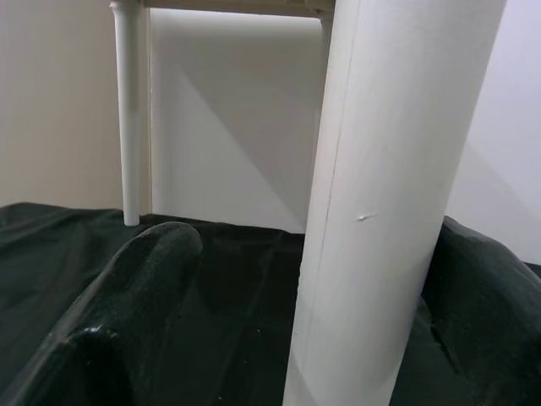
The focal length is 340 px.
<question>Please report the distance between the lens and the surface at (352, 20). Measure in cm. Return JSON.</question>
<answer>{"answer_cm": 6.8}</answer>
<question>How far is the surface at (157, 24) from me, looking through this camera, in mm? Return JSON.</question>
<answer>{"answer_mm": 591}</answer>
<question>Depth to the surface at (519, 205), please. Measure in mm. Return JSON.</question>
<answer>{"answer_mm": 544}</answer>
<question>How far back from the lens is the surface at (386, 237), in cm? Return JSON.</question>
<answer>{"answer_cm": 7.4}</answer>
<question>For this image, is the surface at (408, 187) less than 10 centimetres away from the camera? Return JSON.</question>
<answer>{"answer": true}</answer>
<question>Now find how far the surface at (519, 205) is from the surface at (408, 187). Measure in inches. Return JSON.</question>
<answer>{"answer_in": 23.8}</answer>
